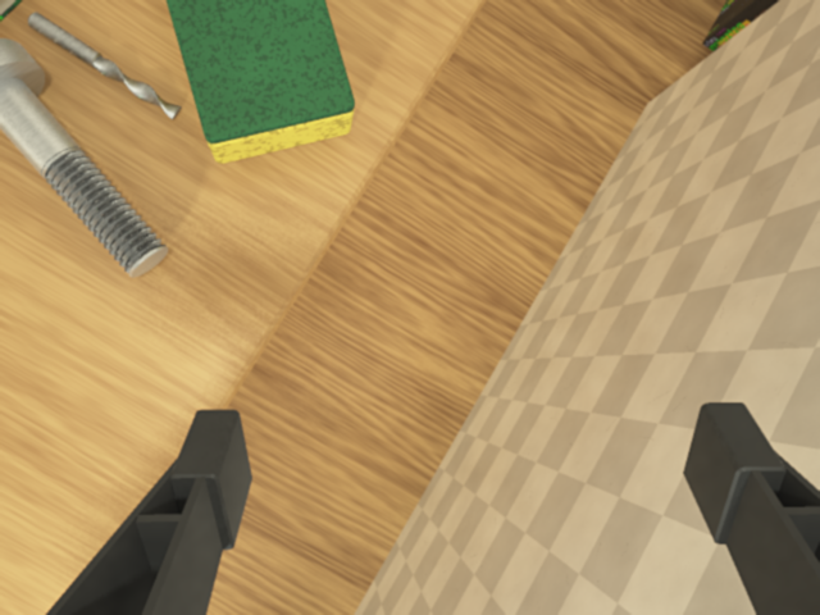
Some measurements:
1. How far ahead of your fingertips is the bolt, counting only the way the gripper faces in inches? Number only.
6.1
2. For the next grasp on the bolt, shift left or shift right?
left
3. how far is the hand from the sponge at the finger tips
[inches] Number only.
7.9
4. How far is the drill bit from the end of the gripper fingers in inches? Number only.
10.1
5. What's the spacing between the jaw tips and the spot at pixel (450, 50) in inches? Number only.
9.7
